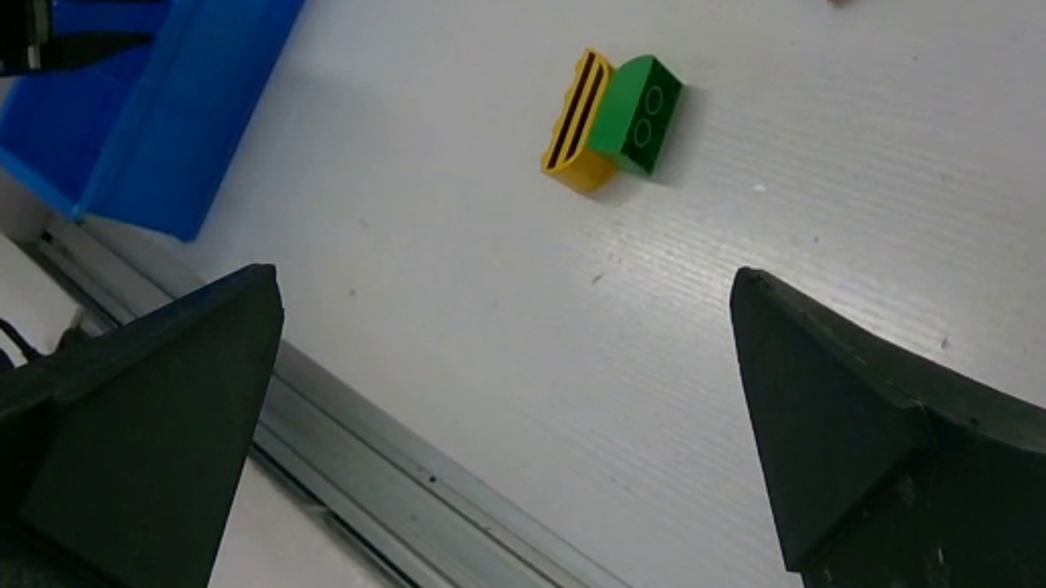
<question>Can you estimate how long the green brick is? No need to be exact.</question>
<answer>Approximately 50 mm</answer>
